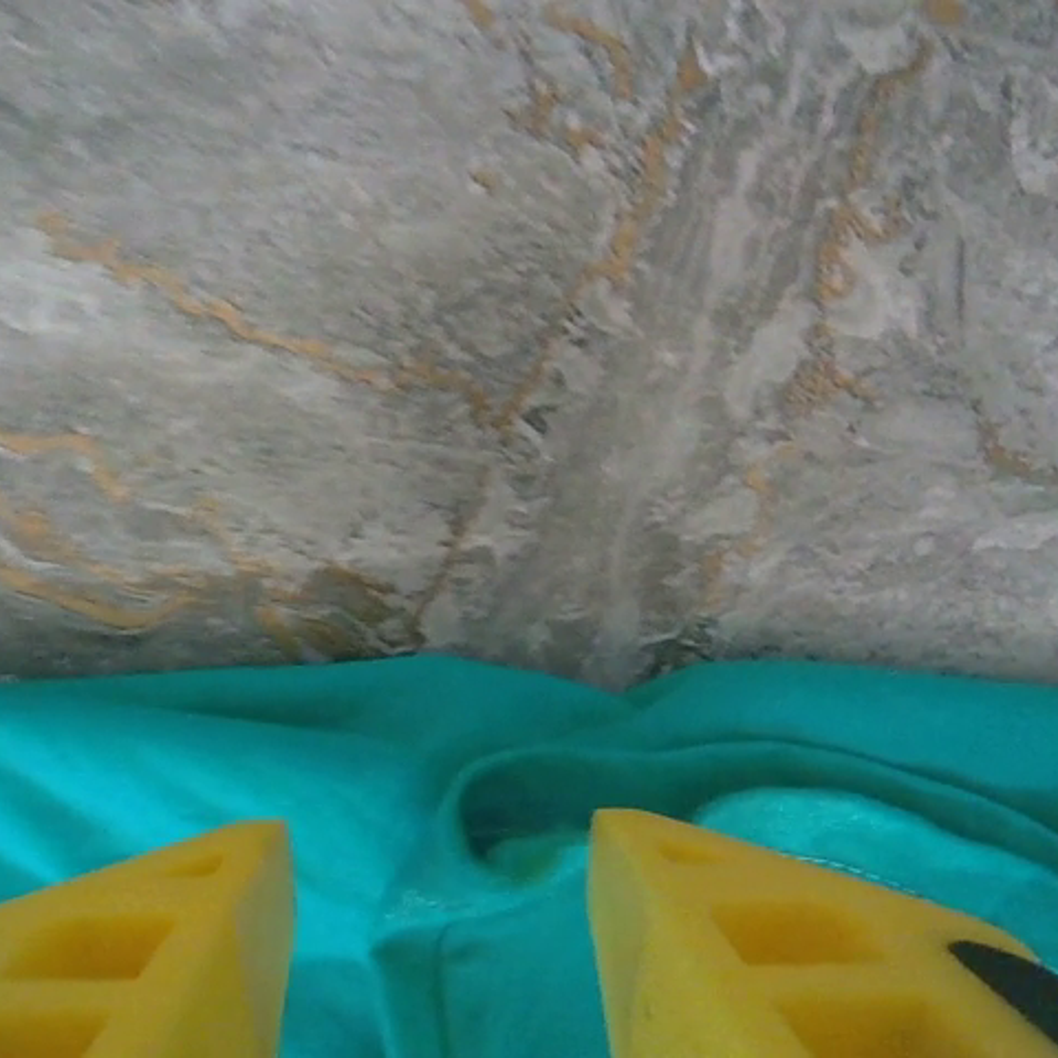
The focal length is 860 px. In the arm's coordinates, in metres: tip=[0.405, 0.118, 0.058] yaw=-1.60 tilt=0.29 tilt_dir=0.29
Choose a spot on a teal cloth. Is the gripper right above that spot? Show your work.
Teal cloth: at (437, 783)
Spot straight below the gripper: (458, 758)
Error right in the picture ≈ -0.004 m
Error up in the picture ≈ -0.004 m
Picture right, in the arm's axes = (cos(yaw), sin(yaw)) = (cos(-1.60), sin(-1.60)) = (-0.029, -1.000)
Picture up, in the arm's axes = (-sin(yaw), cos(yaw)) = (1.000, -0.029)
Move = error right · picture right + error up · picture up = -0.004 · (-0.029, -1.000) + (-0.004) · (1.000, -0.029) = (-0.004, 0.004) m
Goal = tip + move = (0.405, 0.118) + (-0.004, 0.004) = (0.401, 0.122) m
Distance to move = √((-0.004)² + 0.004²) = 0.006 m
Lined up (within 0.02 m)? 0.006 < 0.02, so yes
